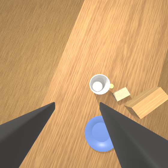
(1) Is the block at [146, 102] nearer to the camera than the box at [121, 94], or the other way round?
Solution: the block
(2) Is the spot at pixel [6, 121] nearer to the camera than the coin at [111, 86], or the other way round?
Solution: the coin at [111, 86]
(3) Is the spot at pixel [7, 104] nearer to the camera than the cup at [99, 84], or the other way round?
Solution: the cup at [99, 84]
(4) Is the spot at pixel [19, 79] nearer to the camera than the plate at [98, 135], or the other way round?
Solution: the plate at [98, 135]
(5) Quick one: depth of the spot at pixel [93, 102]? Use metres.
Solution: 0.384 metres
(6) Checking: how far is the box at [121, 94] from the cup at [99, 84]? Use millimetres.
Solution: 105 millimetres
